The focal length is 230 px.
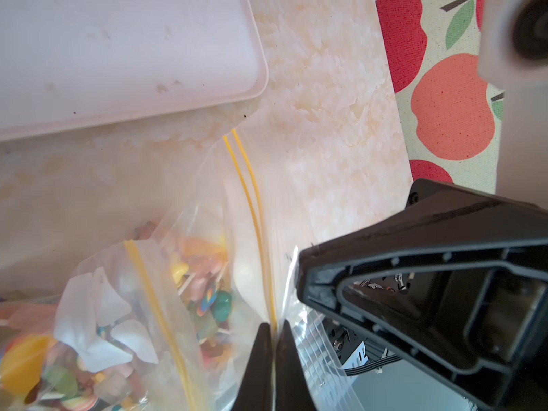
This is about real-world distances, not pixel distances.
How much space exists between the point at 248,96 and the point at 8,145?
20.8 cm

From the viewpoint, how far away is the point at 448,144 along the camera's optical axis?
0.493m

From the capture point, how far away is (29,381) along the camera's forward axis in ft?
0.379

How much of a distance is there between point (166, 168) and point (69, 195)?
0.076 metres

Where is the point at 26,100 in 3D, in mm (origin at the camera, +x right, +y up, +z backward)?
(-182, 72, -163)

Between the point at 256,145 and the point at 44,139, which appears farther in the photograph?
the point at 256,145

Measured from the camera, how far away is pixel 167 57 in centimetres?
21.9

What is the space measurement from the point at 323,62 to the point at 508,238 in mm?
350

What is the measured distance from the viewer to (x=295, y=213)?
31.0cm

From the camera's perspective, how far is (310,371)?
0.309 metres

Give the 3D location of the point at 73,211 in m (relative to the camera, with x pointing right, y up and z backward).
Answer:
(-0.160, -0.004, -0.179)

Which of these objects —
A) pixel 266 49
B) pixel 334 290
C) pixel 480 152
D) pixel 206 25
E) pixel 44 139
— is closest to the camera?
pixel 334 290

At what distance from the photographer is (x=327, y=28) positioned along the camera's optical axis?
1.173 ft

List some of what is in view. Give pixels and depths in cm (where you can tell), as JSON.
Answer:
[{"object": "candies", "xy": [207, 295]}, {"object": "white tray", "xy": [86, 53], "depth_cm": 18.3}]

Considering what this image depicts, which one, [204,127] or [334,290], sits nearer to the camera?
[334,290]

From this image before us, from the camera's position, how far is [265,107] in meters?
0.288

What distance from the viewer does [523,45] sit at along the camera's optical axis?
0.073m

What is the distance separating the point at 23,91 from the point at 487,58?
0.272 metres
